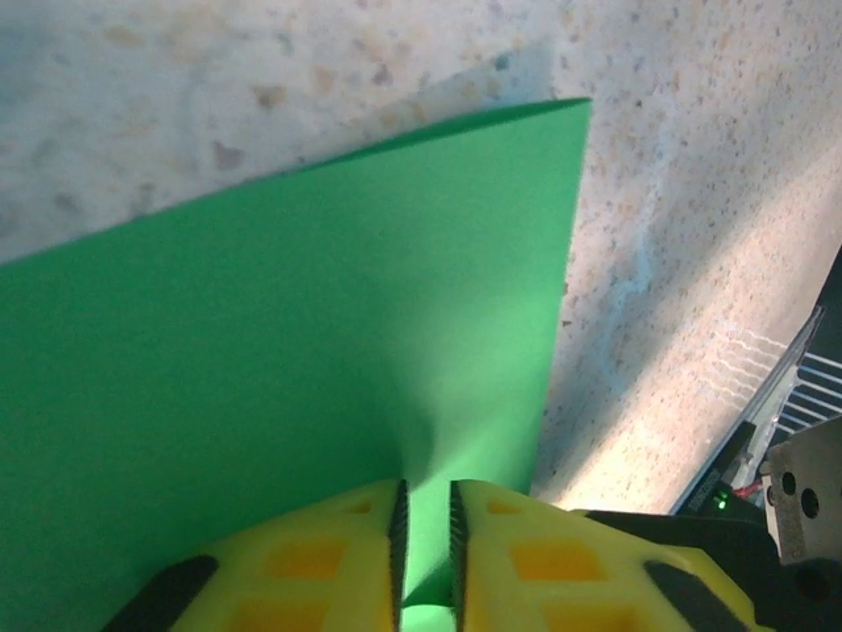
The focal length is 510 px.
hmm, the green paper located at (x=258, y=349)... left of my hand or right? Left.
